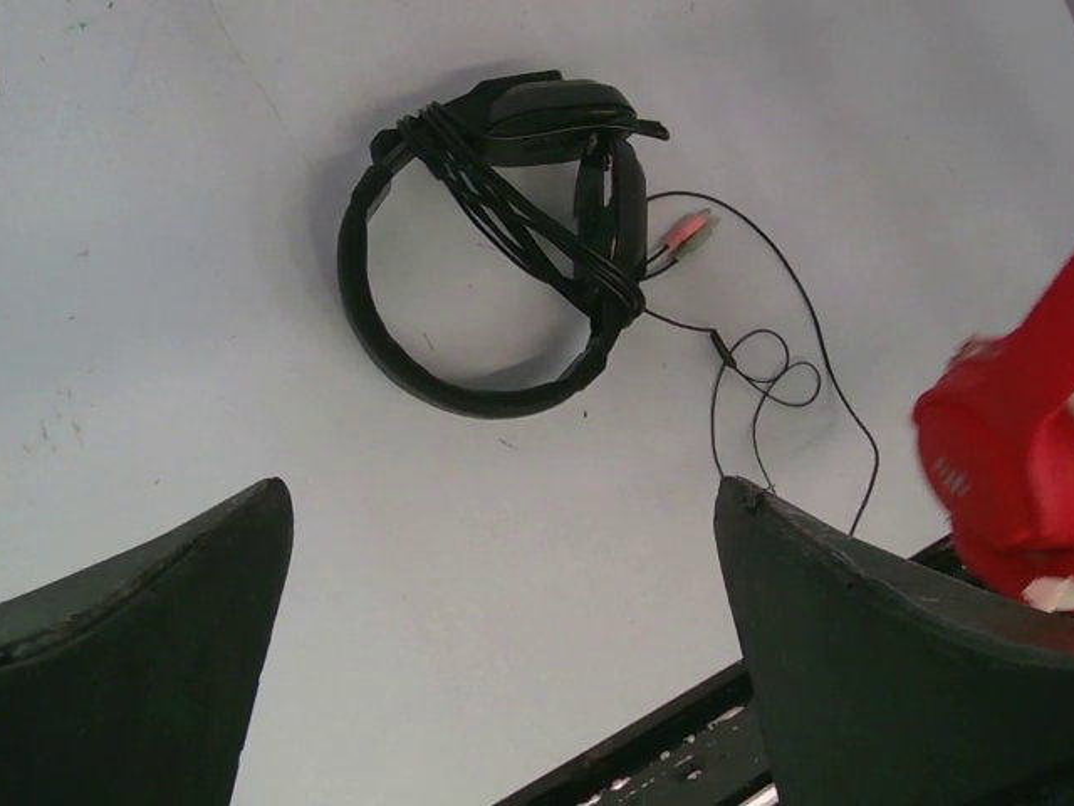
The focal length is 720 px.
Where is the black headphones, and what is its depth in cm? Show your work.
Location: (534, 118)
Edges: (471, 415), (518, 76)
Size in pixels = √((518 - 471)² + (415 - 76)²) = 342 px
True size ≈ 17.8 cm
Distance from the camera = focal length · true size / size in pixels = 720 · 17.8 / 342 = 37.5 cm
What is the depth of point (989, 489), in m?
0.271
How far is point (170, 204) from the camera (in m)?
0.368
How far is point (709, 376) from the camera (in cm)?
44.5
